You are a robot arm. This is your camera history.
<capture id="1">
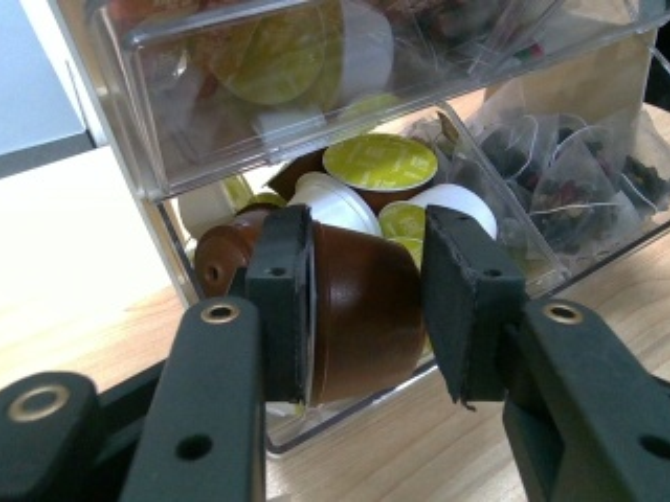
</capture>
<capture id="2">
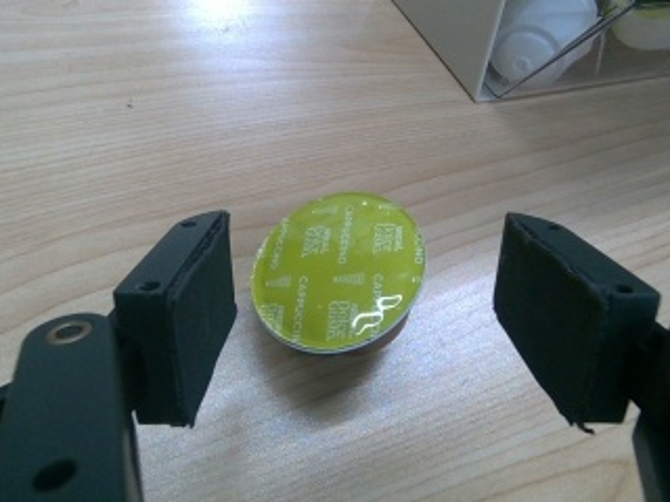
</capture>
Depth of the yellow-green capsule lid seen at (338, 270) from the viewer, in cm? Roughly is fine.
Approximately 12 centimeters.

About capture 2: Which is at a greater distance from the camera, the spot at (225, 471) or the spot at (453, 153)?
I'd go with the spot at (453, 153).

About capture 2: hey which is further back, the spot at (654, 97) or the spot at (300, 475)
The spot at (654, 97) is further away.

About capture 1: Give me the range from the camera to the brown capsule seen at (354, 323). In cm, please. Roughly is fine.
About 10 centimeters from the camera.

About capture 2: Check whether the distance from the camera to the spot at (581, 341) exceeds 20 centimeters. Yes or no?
No

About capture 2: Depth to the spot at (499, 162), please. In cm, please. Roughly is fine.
22 centimeters or so.

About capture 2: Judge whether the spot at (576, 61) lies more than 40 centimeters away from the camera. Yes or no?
No

